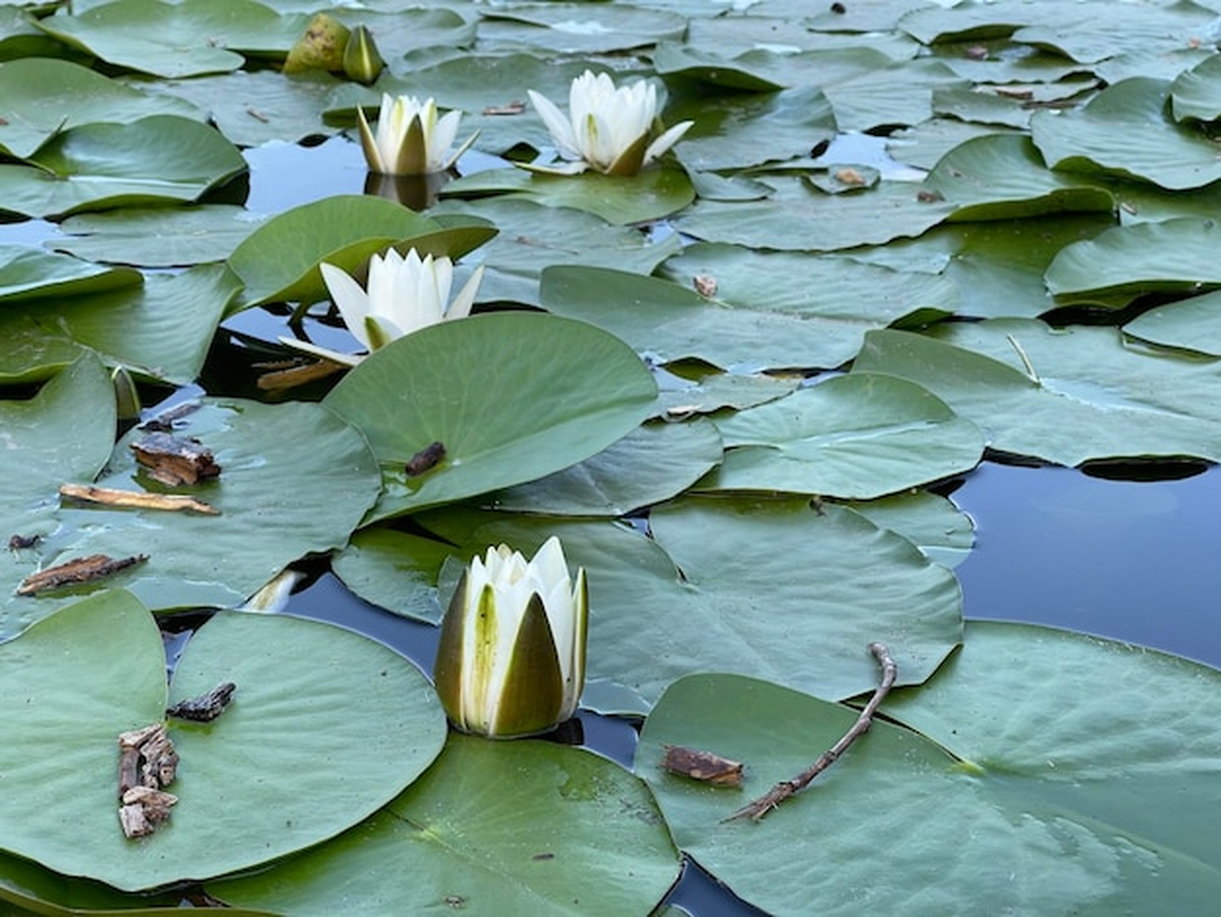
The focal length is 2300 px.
### distance camera the floating wood debris at (x=137, y=498)
In inches, please.
36.6

### Compared with the floating leaf at (x=492, y=402), is the closed lily bud at (x=513, y=644) farther from the camera?
no

### what is distance of the green lily pad at (x=738, y=592) to the camera
In inches, please.
35.1

### What's the distance from my viewpoint to the brown twig at (x=827, y=756)? In inches, please.
30.9

### If I'm looking through this camera, how far away is the white lotus flower at (x=393, y=301)? In inches, please.
40.6

### depth from camera for the spot at (x=673, y=441)
In inches, please.
39.0

